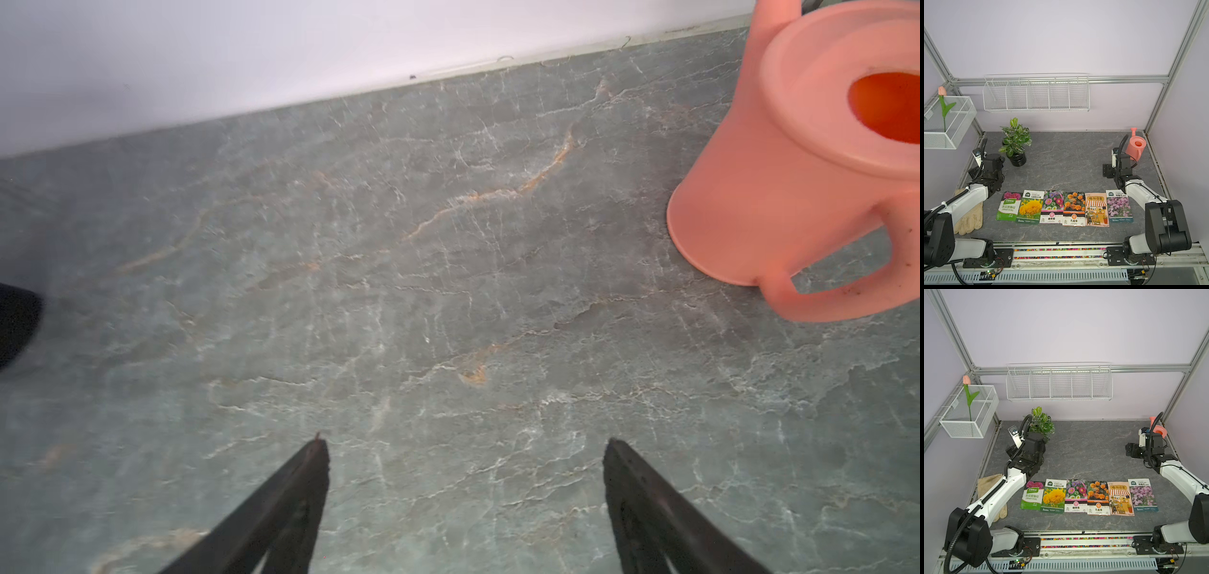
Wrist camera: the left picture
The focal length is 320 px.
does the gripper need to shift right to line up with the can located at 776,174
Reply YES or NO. YES.
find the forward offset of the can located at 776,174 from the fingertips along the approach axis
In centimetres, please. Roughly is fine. Approx. 11 cm.
